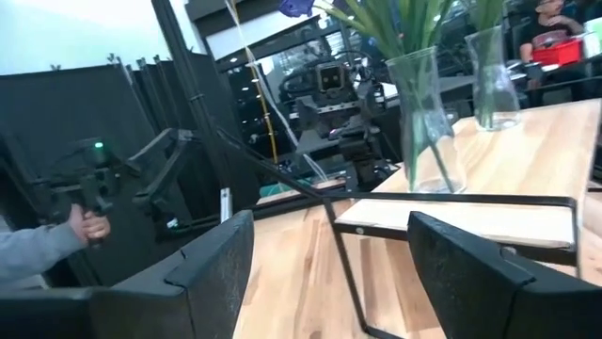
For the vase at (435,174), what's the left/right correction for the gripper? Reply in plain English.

The side offset from the fingertips to the vase at (435,174) works out to 11.9cm to the right.

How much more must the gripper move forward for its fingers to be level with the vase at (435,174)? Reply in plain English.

The approach-axis offset between the TCP and the vase at (435,174) is 18.8cm.

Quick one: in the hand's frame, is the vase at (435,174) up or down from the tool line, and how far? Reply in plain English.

The TCP, moving up or down in the gripper's own frame to center on the vase at (435,174), needs to go 5.7cm down.

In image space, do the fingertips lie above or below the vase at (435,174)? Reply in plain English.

The fingertips appear below the vase at (435,174) in the image.

